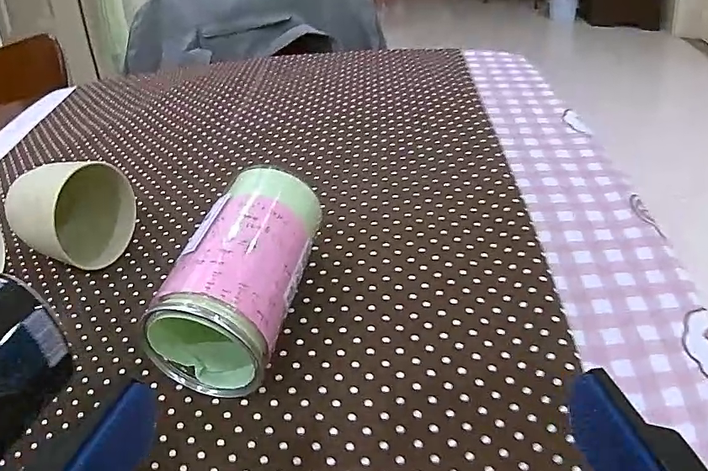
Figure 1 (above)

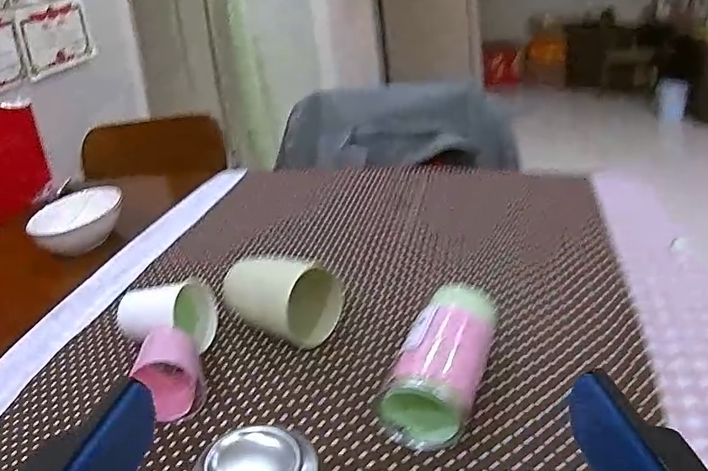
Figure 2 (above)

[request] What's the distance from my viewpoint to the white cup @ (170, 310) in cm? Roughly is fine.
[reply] 46
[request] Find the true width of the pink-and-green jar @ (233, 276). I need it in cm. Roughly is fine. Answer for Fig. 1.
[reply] 6
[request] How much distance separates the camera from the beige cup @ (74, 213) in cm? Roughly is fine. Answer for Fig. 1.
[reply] 36
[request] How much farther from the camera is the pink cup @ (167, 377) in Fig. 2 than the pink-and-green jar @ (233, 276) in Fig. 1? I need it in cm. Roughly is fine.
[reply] 19
